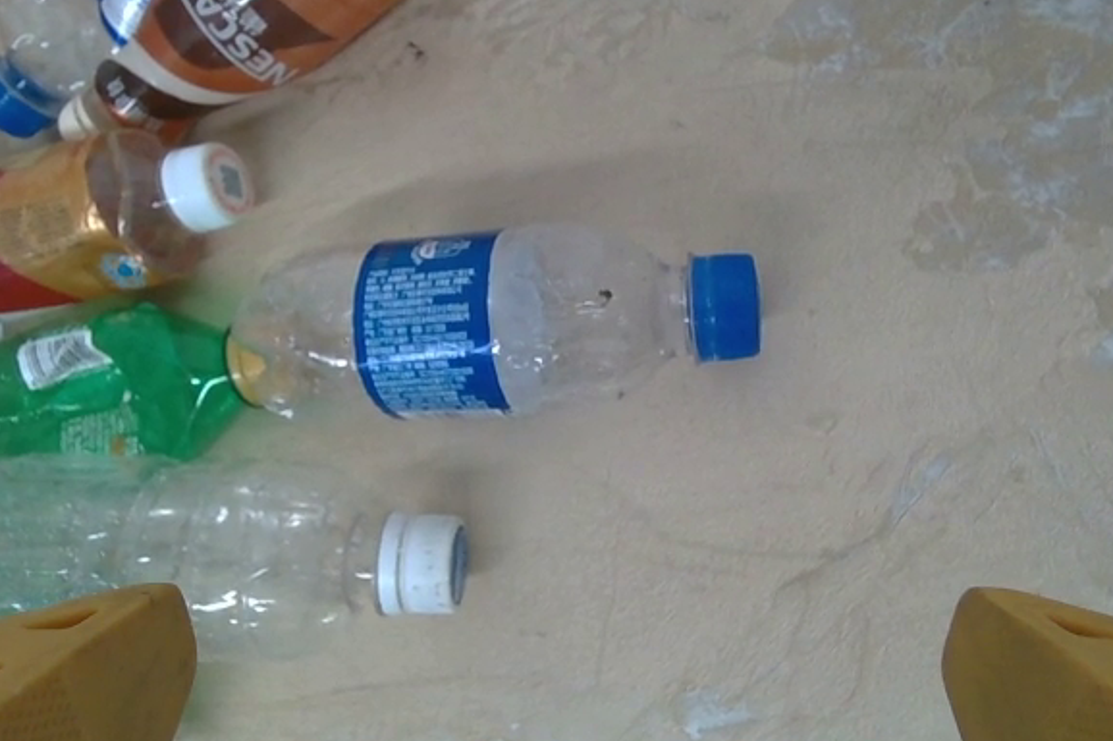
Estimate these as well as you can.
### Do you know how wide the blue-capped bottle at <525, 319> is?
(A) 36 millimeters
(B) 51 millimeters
(B)

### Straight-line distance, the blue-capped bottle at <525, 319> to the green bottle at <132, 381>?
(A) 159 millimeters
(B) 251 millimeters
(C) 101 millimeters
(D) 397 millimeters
(A)

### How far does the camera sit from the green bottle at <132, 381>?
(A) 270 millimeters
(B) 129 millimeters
(A)

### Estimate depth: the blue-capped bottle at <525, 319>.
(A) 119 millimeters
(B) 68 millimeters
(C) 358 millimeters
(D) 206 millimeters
(D)

